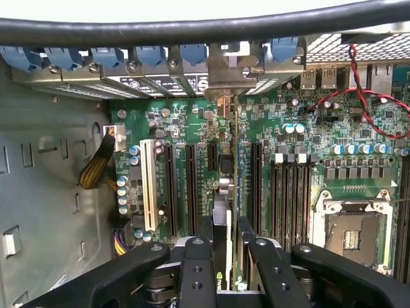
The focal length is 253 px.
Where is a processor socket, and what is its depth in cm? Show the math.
Location: (351, 234)
Opposite edges: (311, 225), (392, 229)
Size in the image = √((392 - 311)² + (229 - 225)²) = 81 px
Real size ≈ 7.9 cm
Depth = focal length · real size / size in the image = 253 · 7.9 / 81 = 24.7 cm
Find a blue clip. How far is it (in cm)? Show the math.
Location: (192, 55)
Opposite edges: (181, 55), (206, 54)
Size in the image = √((206 - 181)² + (55 - 54)²) = 25 px
Real size ≈ 1.1 cm
Depth = focal length · real size / size in the image = 253 · 1.1 / 25 = 11.1 cm
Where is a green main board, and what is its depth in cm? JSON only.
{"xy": [359, 128], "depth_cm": 23.4}
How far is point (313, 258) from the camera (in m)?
0.097
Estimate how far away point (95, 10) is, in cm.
7.9
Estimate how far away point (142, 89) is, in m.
0.175
